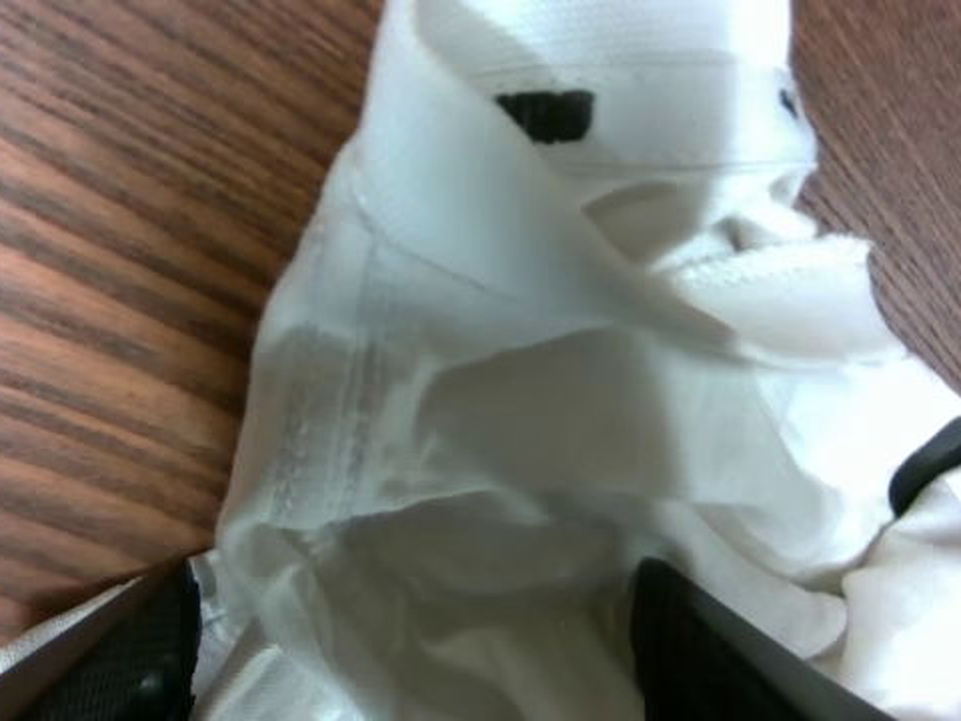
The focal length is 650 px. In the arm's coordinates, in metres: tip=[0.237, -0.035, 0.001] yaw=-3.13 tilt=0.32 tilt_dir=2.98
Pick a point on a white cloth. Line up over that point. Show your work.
White cloth: at (587, 379)
Spot straight below the gripper: (415, 592)
Error right in the picture: about 0.025 m
Error up in the picture: about 0.030 m
Picture right, in the arm's axes = (cos(yaw), sin(yaw)) = (cos(-3.13), sin(-3.13)) = (-1.000, -0.012)
Picture up, in the arm's axes = (-sin(yaw), cos(yaw)) = (0.012, -1.000)
Move = error right * picture right + error up * picture up = 0.025 * (-1.000, -0.012) + 0.030 * (0.012, -1.000) = (-0.025, -0.030) m
Goal = tip + move = (0.237, -0.035) + (-0.025, -0.030) = (0.212, -0.065) m
Length of the move = sqrt((-0.025)^2 + (-0.030)^2) = 0.039 m
Lined up already (within 0.02 m)? 0.039 >= 0.02, so no
